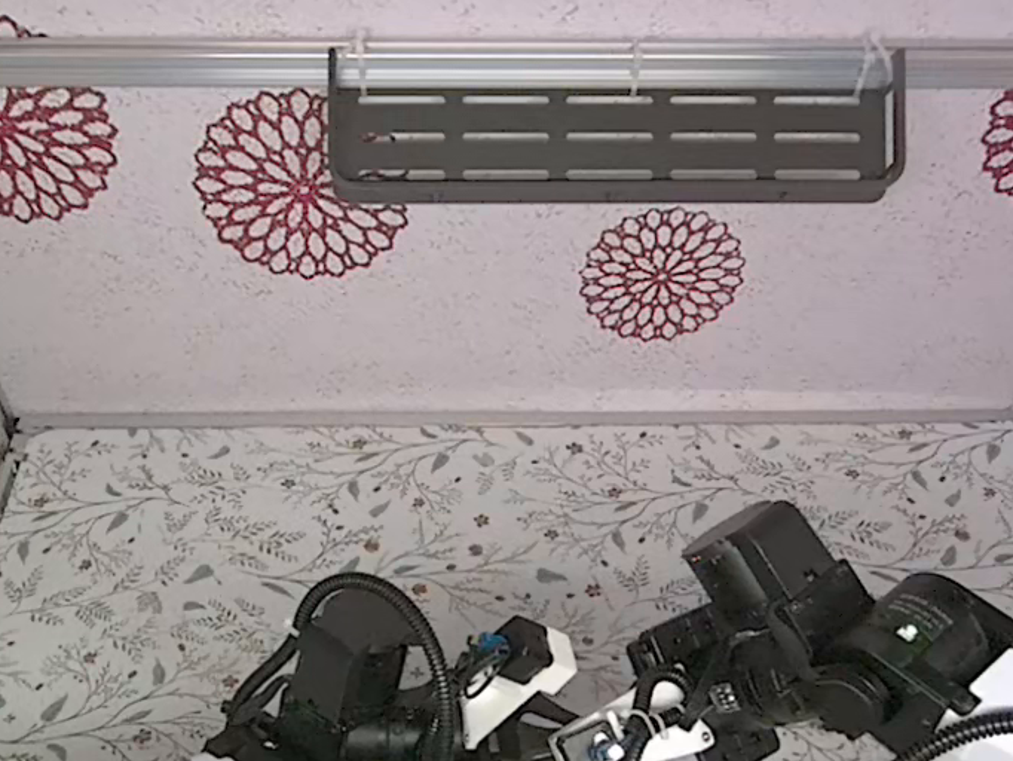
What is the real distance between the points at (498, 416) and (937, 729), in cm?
81.1
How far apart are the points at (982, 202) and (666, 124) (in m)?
0.36
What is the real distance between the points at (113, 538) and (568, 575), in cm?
46.8
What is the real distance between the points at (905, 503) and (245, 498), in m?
0.70
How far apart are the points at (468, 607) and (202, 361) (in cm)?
41.5
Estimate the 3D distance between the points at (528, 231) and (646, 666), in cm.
58.1
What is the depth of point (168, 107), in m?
1.00
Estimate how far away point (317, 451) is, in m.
1.22
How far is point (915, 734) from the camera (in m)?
0.52
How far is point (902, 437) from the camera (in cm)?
123.3
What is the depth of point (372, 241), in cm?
110.7
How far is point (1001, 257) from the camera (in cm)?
113.1
